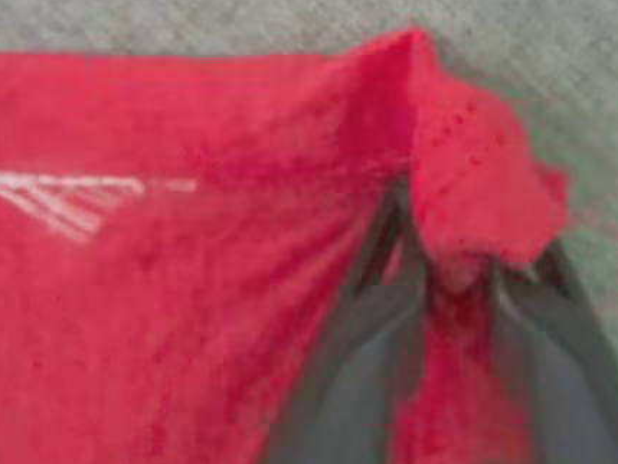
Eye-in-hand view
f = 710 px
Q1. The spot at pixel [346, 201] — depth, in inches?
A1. ~4 in

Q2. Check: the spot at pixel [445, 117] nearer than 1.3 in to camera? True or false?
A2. false

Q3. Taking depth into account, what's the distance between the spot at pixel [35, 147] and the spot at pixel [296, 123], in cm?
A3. ~3 cm

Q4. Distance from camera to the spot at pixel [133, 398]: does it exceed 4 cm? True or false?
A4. true

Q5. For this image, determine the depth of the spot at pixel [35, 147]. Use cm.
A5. ~9 cm

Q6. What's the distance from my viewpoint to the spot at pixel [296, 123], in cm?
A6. ~9 cm

